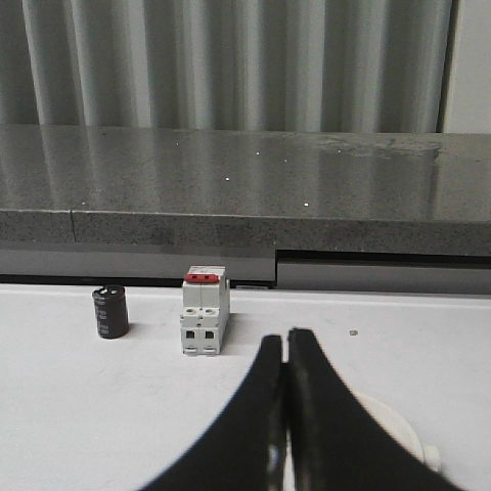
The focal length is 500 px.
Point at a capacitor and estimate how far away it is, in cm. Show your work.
Position in the image: (107, 297)
Edges: (107, 285), (114, 338)
Size in pixels = sqrt((114 - 107)^2 + (338 - 285)^2) = 53 px
Physical size: about 5.2 cm
Depth = focal length * physical size / size in pixels = 500 * 5.2 / 53 = 49.1 cm
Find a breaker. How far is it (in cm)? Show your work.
Position in the image: (206, 288)
Edges: (205, 266), (205, 354)
Size in pixels = 354 - 266 = 88 px
Physical size: about 8.3 cm
Depth = focal length * physical size / size in pixels = 500 * 8.3 / 88 = 47.2 cm
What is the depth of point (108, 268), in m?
0.60
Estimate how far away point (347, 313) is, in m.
0.55
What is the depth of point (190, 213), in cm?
56.1
